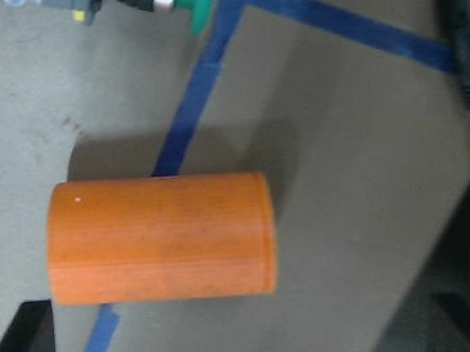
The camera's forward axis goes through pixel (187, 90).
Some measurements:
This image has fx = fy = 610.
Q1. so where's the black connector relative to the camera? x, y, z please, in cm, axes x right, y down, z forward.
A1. [9.7, -3.0, 22.2]

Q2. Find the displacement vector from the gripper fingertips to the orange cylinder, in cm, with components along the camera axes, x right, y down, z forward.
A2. [-1.6, -0.5, 5.8]

